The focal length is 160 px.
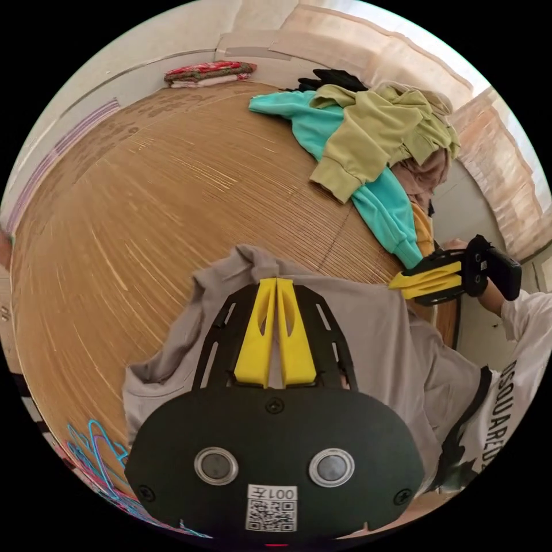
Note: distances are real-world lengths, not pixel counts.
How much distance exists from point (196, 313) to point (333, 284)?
175mm

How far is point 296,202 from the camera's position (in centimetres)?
26.9

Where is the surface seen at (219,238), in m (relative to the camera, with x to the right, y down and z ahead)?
(-0.086, -0.057, 0.217)

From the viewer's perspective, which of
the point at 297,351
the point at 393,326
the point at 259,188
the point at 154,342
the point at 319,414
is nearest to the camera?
the point at 319,414

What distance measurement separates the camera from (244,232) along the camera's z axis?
0.229 m

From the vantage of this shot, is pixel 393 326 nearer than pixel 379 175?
Yes

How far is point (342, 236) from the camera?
0.265 m

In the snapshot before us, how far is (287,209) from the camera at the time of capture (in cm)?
26.0

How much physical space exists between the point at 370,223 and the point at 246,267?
0.837 feet

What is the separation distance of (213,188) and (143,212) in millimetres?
132

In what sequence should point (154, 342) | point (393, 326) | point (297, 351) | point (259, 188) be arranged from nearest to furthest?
1. point (297, 351)
2. point (154, 342)
3. point (393, 326)
4. point (259, 188)

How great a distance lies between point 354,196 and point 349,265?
0.164 metres

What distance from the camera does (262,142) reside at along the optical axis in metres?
0.320

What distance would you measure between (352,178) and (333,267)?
199 millimetres

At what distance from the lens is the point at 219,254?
0.211 meters

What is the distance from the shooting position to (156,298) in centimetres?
17.4

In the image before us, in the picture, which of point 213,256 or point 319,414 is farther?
point 213,256

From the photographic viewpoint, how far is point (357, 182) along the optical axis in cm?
27.3

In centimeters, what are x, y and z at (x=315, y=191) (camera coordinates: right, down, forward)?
(7.3, -17.6, 29.1)

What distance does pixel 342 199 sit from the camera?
0.937ft

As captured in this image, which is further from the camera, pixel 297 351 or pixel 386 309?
pixel 386 309

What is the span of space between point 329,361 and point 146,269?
243 mm

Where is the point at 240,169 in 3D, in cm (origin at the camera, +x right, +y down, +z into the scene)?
(-7.8, -21.5, 27.1)
